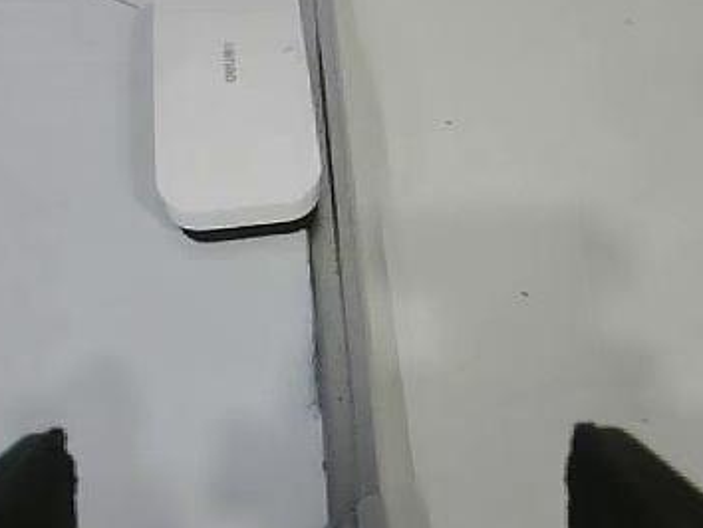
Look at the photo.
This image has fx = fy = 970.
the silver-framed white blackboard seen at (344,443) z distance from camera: 324 millimetres
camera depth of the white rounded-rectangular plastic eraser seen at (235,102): 395 millimetres
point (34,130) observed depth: 413 millimetres
